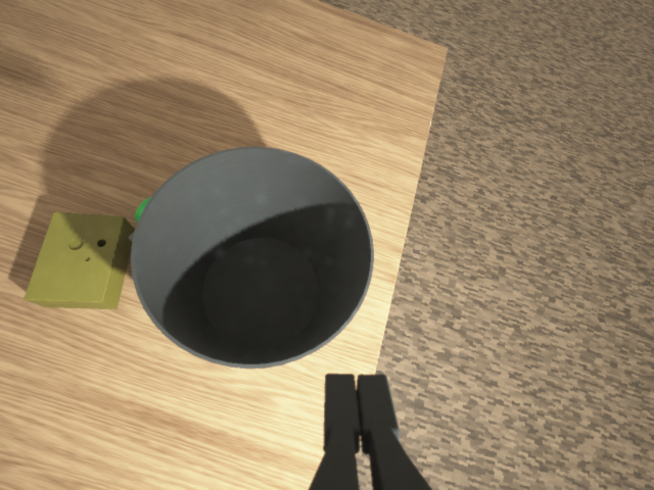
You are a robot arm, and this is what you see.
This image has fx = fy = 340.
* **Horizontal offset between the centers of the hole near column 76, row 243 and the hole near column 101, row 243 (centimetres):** 2.2 centimeters
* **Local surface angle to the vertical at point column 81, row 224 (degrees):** 90 degrees
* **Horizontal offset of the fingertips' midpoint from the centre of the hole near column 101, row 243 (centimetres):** 23.6 centimeters
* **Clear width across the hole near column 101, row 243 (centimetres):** 0.8 centimeters
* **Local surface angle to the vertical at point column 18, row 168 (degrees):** 90 degrees
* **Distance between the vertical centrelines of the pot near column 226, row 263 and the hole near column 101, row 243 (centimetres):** 16.0 centimeters
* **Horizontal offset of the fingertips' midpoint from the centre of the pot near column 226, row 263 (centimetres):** 10.5 centimeters
